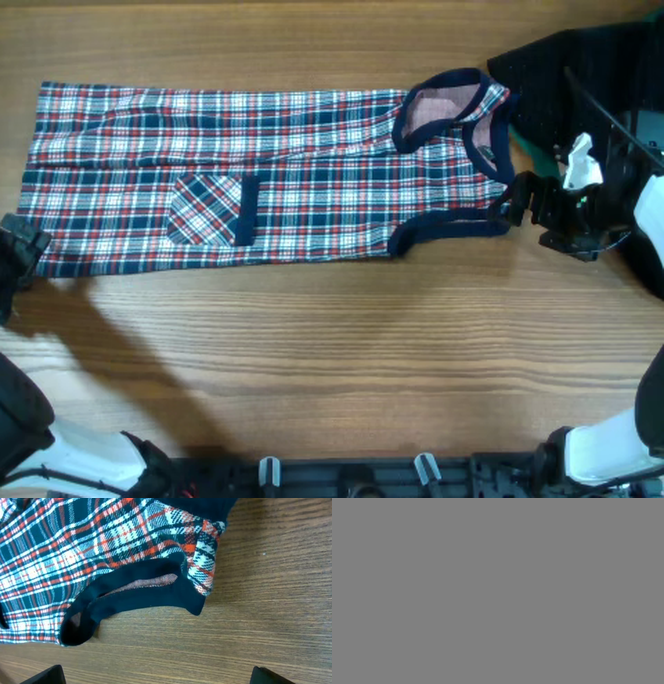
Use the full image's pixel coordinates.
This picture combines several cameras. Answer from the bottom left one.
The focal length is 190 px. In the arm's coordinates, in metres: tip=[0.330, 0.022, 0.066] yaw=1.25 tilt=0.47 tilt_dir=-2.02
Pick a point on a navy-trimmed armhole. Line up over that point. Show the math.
Navy-trimmed armhole: pixel (129, 594)
Spot straight below the gripper: (205, 616)
Error right in the picture ≈ -0.072 m
Error up in the picture ≈ 0.010 m
Picture right, in the arm's axes = (cos(yaw), sin(yaw)) = (cos(1.25), sin(1.25)) = (0.315, 0.949)
Picture up, in the arm's axes = (-sin(yaw), cos(yaw)) = (-0.949, 0.315)
Move = error right · picture right + error up · picture up = -0.072 · (0.315, 0.949) + 0.010 · (-0.949, 0.315) = (-0.032, -0.065) m
Goal = tip + move = (0.330, 0.022) + (-0.032, -0.065) = (0.298, -0.043) m
Distance to move = √((-0.032)² + (-0.065)²) = 0.072 m
Lined up to begin with (within 0.02 m)? 0.072 ≥ 0.02, so no
